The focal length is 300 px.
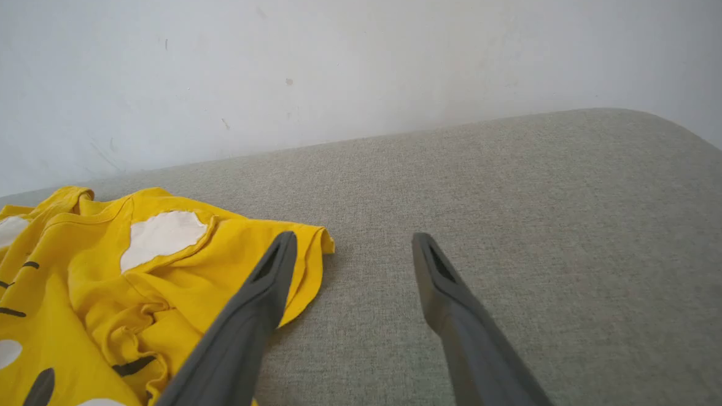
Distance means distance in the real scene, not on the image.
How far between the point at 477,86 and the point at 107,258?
44.3 cm

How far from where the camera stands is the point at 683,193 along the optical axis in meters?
0.213

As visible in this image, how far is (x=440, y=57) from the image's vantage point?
0.388 meters

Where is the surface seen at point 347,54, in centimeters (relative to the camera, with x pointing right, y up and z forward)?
(-1.9, 19.3, 39.1)

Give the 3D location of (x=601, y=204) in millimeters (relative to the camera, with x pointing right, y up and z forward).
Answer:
(168, -1, 212)

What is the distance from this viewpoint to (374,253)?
0.202 m

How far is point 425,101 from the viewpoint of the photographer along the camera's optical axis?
429 mm

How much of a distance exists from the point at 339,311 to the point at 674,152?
0.315m

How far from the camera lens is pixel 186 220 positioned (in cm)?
23.2

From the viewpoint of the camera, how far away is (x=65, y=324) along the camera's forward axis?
0.537ft

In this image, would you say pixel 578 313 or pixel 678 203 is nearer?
pixel 578 313

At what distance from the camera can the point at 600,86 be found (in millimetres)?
399

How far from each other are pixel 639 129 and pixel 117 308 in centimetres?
45.4

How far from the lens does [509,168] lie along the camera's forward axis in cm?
25.8

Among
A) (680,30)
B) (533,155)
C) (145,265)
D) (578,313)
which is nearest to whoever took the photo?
(578,313)

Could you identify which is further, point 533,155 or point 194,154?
point 194,154

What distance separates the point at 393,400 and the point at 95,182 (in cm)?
47.9

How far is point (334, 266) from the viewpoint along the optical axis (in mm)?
199

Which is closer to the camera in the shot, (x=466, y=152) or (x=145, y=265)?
(x=145, y=265)

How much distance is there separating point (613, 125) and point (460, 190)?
0.196 m

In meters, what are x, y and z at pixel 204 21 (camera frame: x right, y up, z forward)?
(-0.199, 0.231, 0.373)

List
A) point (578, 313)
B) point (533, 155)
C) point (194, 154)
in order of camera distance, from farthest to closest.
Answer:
point (194, 154) → point (533, 155) → point (578, 313)

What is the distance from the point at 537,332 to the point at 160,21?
0.508 metres
